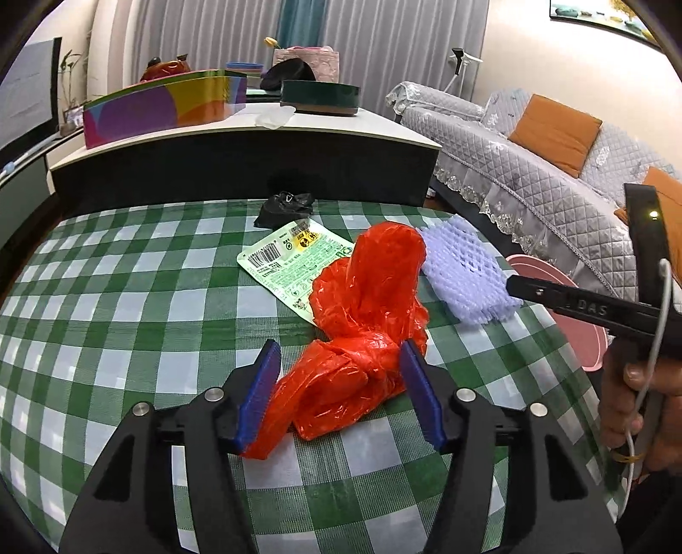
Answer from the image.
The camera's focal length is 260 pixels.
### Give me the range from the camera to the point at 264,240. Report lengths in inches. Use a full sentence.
The distance between the lens and the point at 264,240 is 9.3 in.

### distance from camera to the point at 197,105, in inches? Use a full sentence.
The range from the camera to the point at 197,105 is 9.5 in.

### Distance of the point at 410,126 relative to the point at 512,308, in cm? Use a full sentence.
The point at 512,308 and the point at 410,126 sit about 147.9 cm from each other.

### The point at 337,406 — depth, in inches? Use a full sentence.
The point at 337,406 appears at a camera distance of 4.7 in.

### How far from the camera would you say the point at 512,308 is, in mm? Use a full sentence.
The point at 512,308 is at a depth of 216 mm.

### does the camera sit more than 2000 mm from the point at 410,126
No

